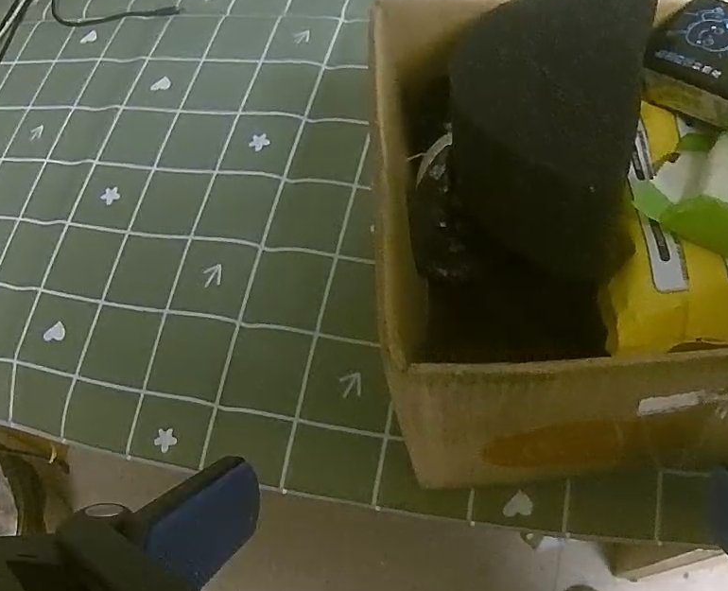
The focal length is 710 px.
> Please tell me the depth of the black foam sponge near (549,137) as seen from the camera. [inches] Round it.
about 8 inches
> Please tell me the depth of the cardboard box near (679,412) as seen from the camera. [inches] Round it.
about 9 inches
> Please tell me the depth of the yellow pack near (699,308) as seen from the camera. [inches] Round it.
about 8 inches
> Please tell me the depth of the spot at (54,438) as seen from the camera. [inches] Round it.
about 15 inches
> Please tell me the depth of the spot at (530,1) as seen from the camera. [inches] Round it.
about 9 inches
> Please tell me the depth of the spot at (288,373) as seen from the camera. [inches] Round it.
about 14 inches
